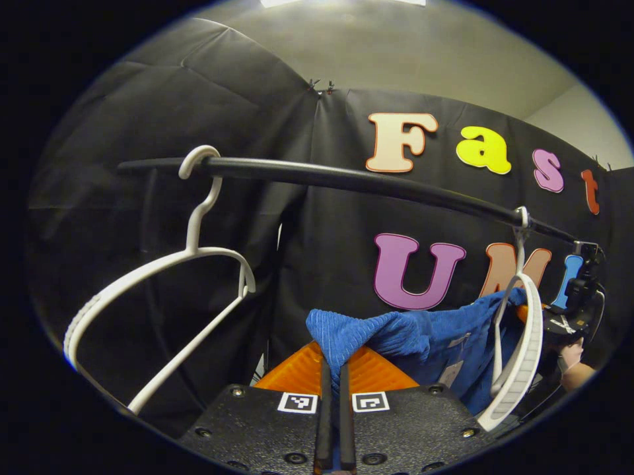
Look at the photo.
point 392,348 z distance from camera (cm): 13
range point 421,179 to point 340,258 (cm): 44
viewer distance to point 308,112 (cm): 81
